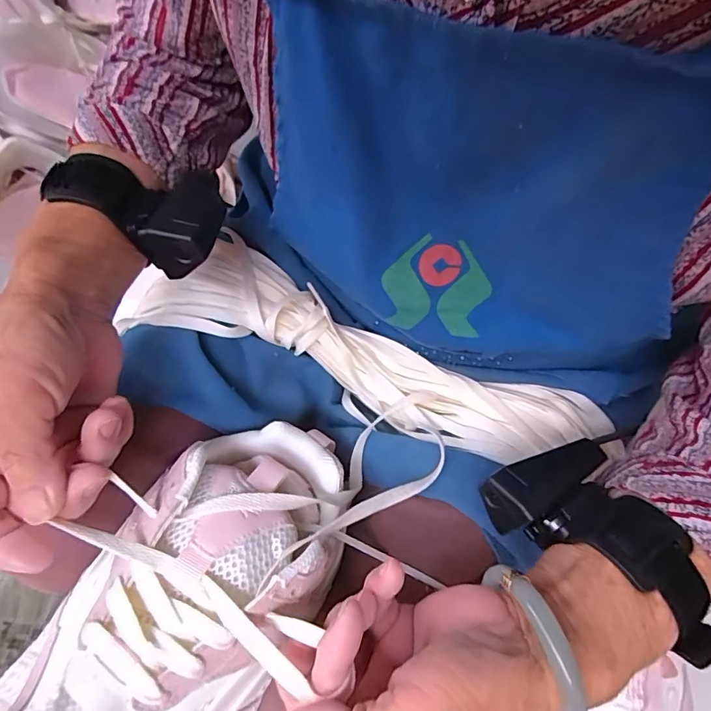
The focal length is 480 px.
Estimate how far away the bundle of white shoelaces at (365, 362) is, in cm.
33.3
